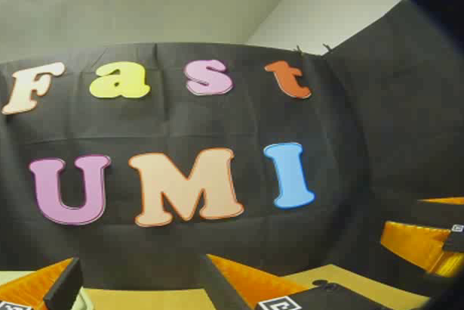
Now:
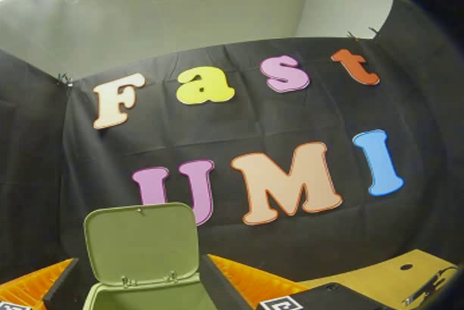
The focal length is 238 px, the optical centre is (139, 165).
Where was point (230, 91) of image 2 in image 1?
[145, 89]
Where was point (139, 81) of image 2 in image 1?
[59, 70]
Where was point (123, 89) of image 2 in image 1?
[40, 77]
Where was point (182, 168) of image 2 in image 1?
[77, 162]
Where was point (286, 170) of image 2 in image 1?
[185, 173]
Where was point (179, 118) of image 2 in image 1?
[87, 110]
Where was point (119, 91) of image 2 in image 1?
[36, 78]
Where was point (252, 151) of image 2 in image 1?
[153, 151]
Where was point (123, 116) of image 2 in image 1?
[32, 103]
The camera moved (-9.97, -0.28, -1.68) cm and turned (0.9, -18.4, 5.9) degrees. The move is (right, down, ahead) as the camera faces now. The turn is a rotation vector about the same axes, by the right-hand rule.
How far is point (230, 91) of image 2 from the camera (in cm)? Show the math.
In image 1: (145, 89)
Lens distortion: too large to triangulate
Depth ~ 85.6 cm
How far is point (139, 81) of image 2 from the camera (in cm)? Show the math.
In image 1: (59, 70)
Lens distortion: too large to triangulate
Depth ~ 108.9 cm
